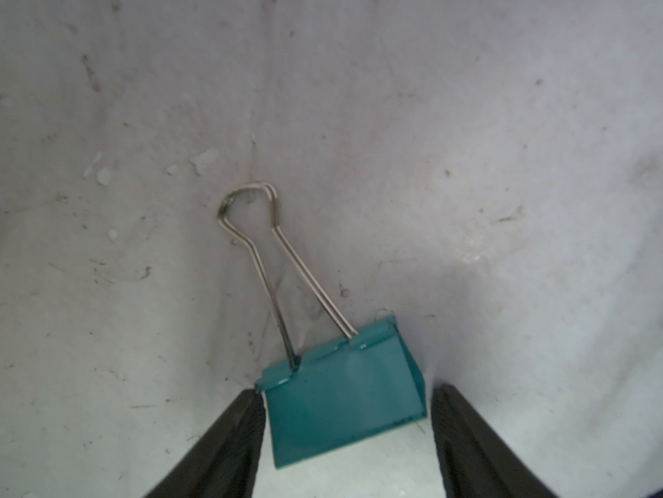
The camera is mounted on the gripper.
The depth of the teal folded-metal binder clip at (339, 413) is 9 cm.
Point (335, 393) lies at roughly 9 cm from the camera.
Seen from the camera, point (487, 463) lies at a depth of 6 cm.
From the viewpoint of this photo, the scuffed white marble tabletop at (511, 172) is 7 cm away.
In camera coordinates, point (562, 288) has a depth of 8 cm.
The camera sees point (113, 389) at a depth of 12 cm.
